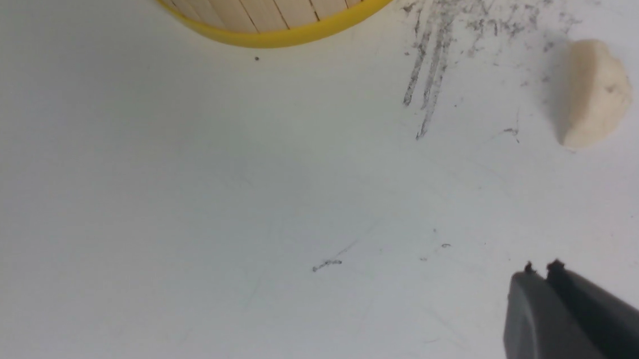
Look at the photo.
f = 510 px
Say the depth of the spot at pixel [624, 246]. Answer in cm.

The spot at pixel [624, 246] sits about 23.1 cm away.

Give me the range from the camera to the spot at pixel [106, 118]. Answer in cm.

The depth is 33.4 cm.

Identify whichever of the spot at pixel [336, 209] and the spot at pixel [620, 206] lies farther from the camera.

That's the spot at pixel [336, 209].

